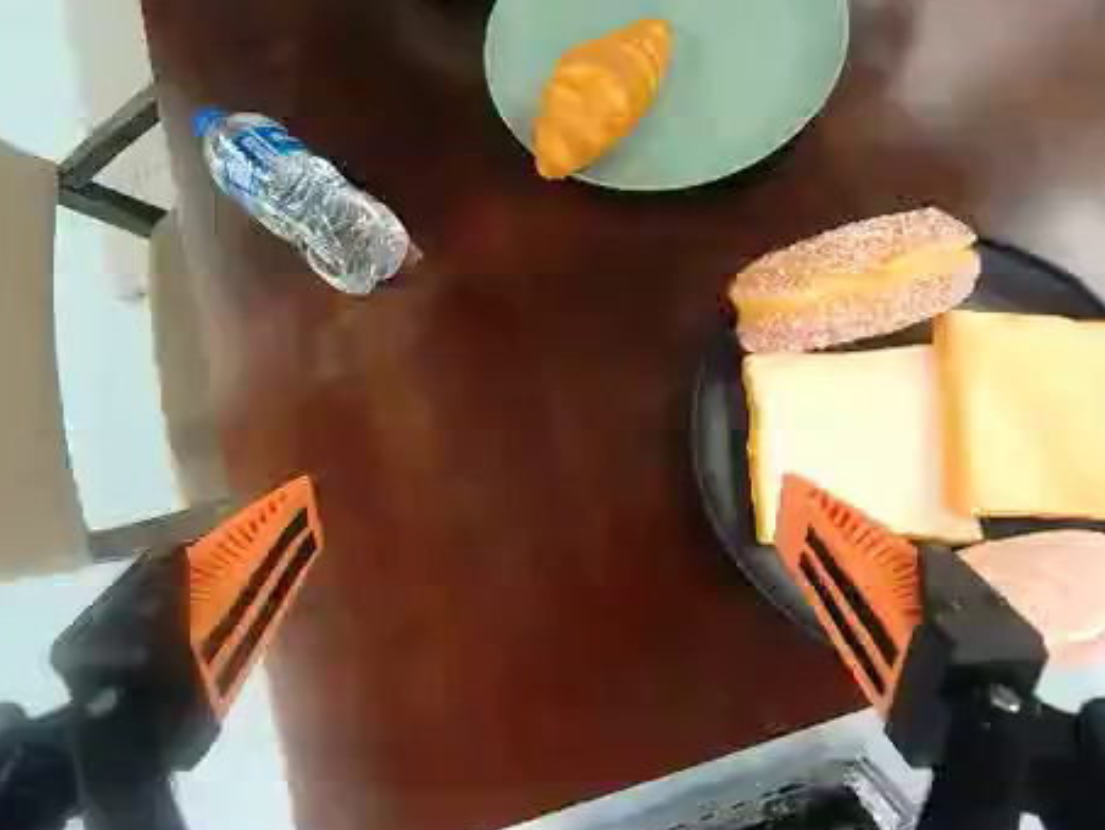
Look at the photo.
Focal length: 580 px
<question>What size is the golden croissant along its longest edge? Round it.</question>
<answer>5 in</answer>
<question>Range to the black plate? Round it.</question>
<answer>13 in</answer>
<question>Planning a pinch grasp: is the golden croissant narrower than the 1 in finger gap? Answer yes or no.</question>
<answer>no</answer>
